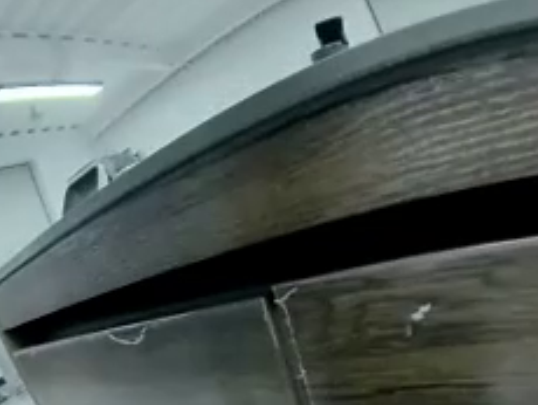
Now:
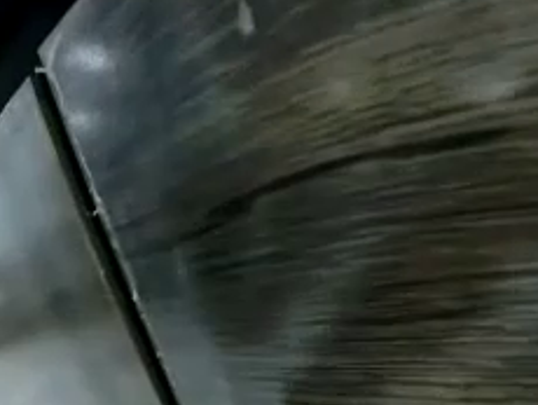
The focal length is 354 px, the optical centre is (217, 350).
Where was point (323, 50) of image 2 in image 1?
[437, 353]
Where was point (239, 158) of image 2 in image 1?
[395, 378]
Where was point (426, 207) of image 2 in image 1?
[462, 404]
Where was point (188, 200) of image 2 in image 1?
[365, 386]
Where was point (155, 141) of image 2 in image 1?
[354, 362]
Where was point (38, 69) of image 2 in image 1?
[273, 298]
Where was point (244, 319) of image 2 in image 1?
out of view
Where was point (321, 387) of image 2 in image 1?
out of view
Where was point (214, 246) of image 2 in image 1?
out of view
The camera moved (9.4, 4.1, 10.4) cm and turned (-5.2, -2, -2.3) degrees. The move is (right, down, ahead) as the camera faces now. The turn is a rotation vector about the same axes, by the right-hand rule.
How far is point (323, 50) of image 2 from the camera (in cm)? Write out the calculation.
Same point in image 1: (437, 353)
Lens distortion: too large to triangulate
Depth by eye ≈ 4.7 cm
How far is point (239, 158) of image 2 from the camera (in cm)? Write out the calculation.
Same point in image 1: (395, 378)
Lens distortion: too large to triangulate
Depth by eye ≈ 6.6 cm
